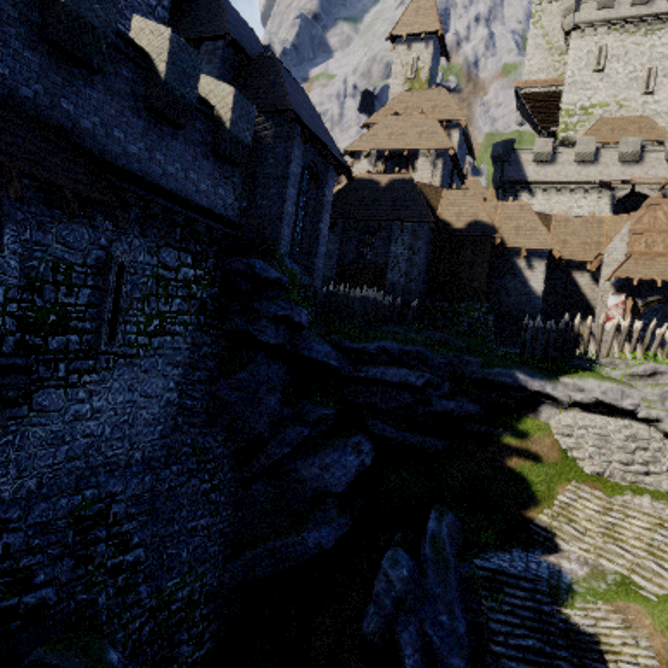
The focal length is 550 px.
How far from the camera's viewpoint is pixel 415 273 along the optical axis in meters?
30.1

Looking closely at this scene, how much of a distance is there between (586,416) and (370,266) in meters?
12.5

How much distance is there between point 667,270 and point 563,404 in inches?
458

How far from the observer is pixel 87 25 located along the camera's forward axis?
9728 mm

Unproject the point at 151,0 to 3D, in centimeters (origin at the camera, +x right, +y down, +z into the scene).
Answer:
(-709, -1285, 2015)

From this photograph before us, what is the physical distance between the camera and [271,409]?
18.6m

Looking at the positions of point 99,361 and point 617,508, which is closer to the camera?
point 99,361

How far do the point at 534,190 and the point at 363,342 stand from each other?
109 ft

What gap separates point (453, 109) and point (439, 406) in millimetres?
24714

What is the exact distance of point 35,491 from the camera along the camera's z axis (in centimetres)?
1111

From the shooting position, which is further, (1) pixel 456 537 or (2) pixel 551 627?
(1) pixel 456 537

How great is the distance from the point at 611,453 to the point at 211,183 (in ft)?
64.1

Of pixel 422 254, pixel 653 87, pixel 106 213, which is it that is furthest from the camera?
pixel 653 87

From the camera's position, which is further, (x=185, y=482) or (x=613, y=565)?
(x=613, y=565)

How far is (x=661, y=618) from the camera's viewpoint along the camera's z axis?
17568mm

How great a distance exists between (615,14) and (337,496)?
5238 cm

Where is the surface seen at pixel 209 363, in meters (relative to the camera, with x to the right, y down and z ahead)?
(-3.96, 0.91, 16.92)

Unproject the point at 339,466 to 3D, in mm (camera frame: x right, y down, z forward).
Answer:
(51, 4589, 19506)

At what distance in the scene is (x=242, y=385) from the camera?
59.0 ft

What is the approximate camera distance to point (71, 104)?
10.2 m

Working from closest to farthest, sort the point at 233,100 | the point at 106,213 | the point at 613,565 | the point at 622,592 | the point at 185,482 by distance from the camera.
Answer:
the point at 106,213 < the point at 233,100 < the point at 185,482 < the point at 622,592 < the point at 613,565

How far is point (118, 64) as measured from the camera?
11.2 m

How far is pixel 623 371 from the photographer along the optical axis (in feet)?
83.8
